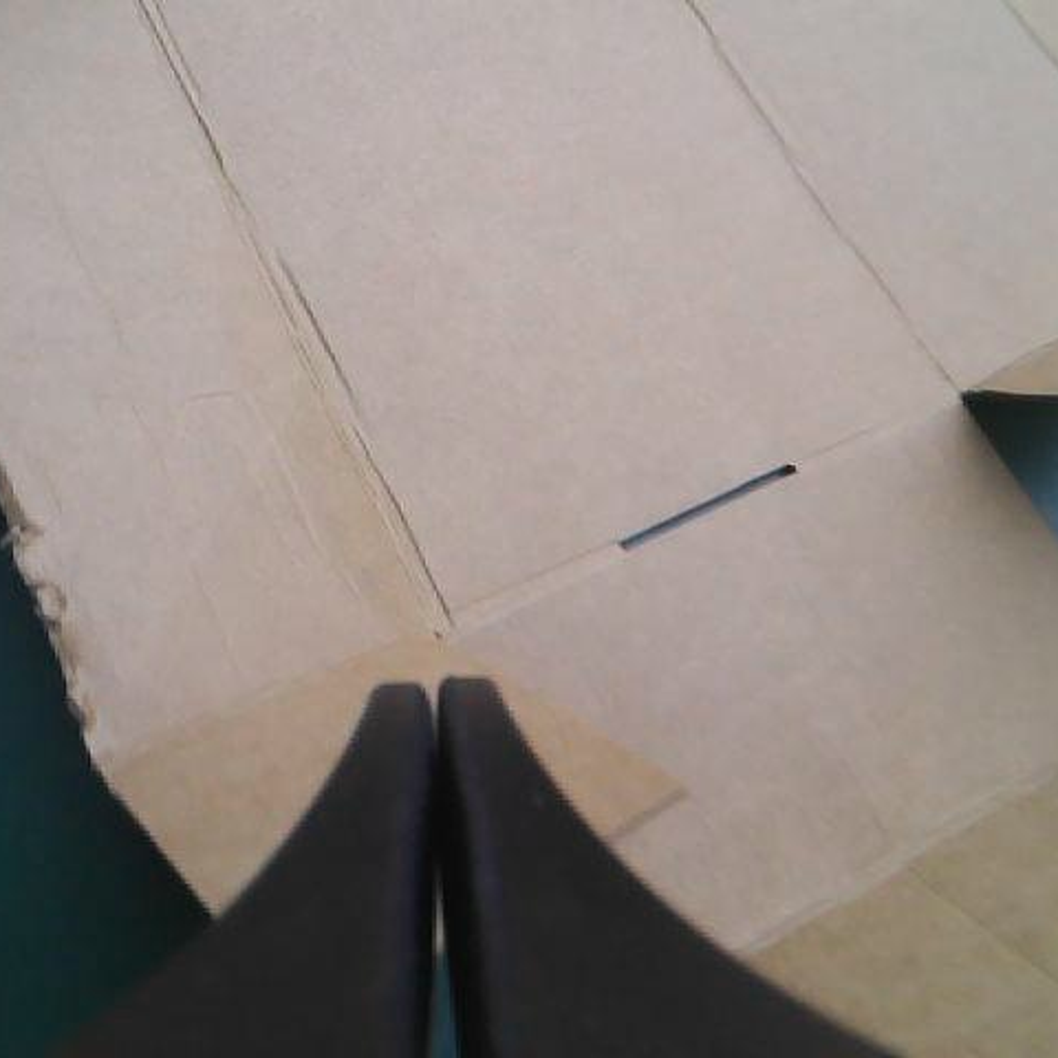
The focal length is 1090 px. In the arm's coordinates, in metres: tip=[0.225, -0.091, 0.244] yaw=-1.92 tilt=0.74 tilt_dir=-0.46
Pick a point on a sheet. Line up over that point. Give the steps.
Sheet: pixel (27, 552)
Spot straight below the gripper: (364, 839)
Error right in the image ≈ -0.090 m
Error up in the image ≈ 0.075 m
Image right, in the arm's axes = (cos(yaw), sin(yaw)) = (cos(-1.92), sin(-1.92)) = (-0.342, -0.940)
Image up, in the arm's axes = (-sin(yaw), cos(yaw)) = (0.940, -0.342)
Move = error right × image right + error up × image up = -0.090 × (-0.342, -0.940) + 0.075 × (0.940, -0.342) = (0.101, 0.059) m
Target = tip + move = (0.225, -0.091) + (0.101, 0.059) = (0.326, -0.032) m
Distance to move = √(0.101² + 0.059²) = 0.117 m
Lined up to begin with (within 0.02 m)? 0.117 ≥ 0.02, so no
